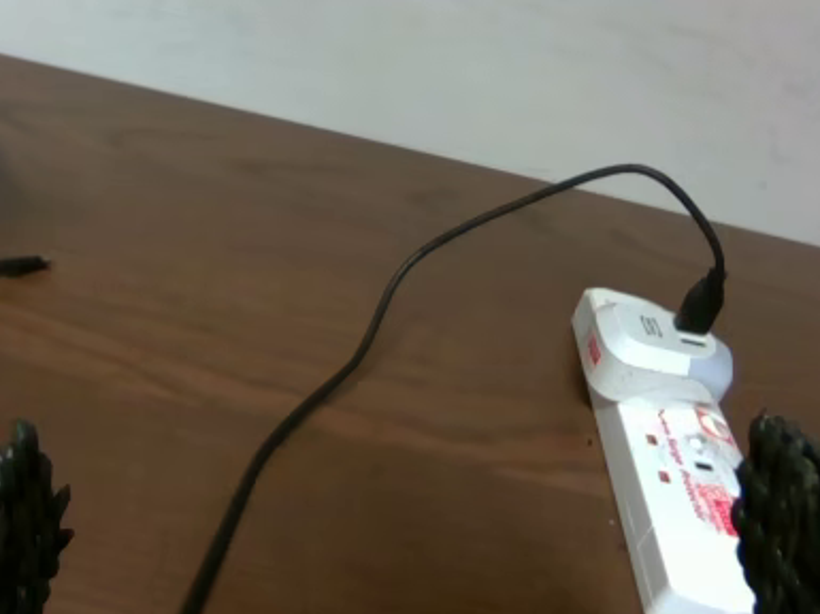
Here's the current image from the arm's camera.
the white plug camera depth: 339 millimetres
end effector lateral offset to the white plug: right by 133 millimetres
